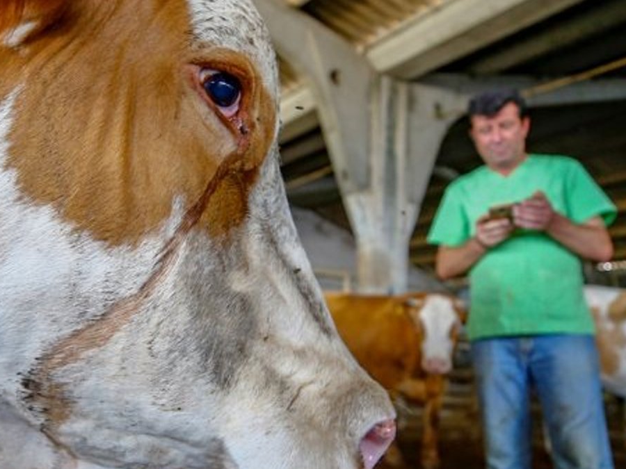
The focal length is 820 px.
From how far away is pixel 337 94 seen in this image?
20.9ft

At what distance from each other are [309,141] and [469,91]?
272 centimetres

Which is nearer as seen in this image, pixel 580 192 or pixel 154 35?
pixel 154 35

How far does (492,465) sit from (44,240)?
1891 millimetres

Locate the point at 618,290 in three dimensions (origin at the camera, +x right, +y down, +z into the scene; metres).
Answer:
(2.36, 0.43, 6.44)

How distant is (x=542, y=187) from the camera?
7.65 feet

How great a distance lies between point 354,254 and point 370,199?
12072 millimetres

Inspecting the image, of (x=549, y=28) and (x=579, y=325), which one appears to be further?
(x=549, y=28)

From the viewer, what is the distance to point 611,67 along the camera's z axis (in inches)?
232

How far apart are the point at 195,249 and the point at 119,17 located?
0.25 m

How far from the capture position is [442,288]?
17704 mm

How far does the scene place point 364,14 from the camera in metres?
6.30

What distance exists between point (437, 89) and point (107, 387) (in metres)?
6.38

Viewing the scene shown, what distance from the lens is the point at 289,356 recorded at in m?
0.89

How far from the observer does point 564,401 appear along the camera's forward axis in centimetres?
225

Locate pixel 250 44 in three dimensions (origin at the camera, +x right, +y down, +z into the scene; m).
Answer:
(-0.07, -0.21, 0.92)

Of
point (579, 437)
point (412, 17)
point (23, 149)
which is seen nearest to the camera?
point (23, 149)

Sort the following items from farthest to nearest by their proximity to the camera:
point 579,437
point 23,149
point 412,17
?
point 412,17 → point 579,437 → point 23,149

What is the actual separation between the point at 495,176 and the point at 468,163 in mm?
9040

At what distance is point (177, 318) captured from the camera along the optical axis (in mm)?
808

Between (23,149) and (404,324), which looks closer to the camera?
(23,149)

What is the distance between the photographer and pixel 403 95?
6.73 meters

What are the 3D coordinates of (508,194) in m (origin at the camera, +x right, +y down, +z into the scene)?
(0.56, -0.11, 2.38)
